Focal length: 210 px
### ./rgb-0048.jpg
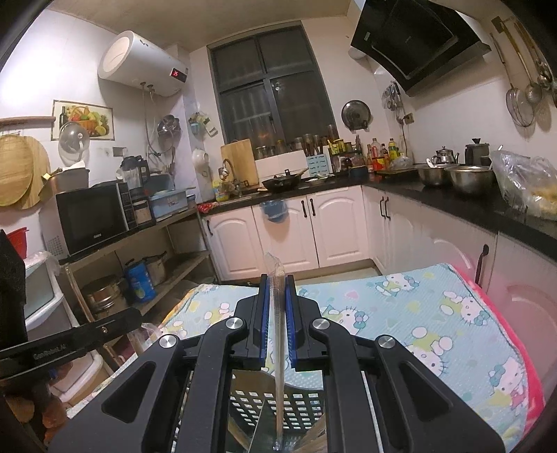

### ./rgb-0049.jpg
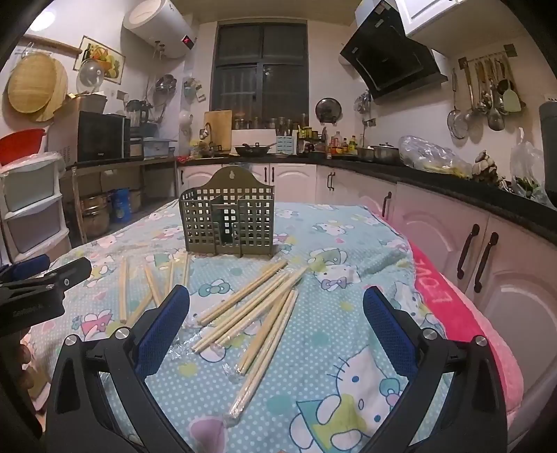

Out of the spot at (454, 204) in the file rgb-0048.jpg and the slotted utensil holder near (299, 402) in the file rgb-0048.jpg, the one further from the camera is the spot at (454, 204) in the file rgb-0048.jpg.
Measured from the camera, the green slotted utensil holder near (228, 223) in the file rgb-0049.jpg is 39.3 cm away.
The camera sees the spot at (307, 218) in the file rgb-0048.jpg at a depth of 154.2 cm.
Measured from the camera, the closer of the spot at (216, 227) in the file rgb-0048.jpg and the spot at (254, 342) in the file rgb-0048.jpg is the spot at (254, 342) in the file rgb-0048.jpg.
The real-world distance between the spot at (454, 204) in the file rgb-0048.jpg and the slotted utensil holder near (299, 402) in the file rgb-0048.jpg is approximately 56.5 cm.
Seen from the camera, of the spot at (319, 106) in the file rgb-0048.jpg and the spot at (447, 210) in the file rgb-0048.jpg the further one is the spot at (319, 106) in the file rgb-0048.jpg.
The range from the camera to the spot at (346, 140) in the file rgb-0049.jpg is 216.7 cm.
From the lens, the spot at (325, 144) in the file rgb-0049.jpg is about 213.8 cm away.
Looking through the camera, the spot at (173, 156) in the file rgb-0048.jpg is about 176.3 cm away.
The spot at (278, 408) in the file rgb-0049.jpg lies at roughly 12.6 cm from the camera.
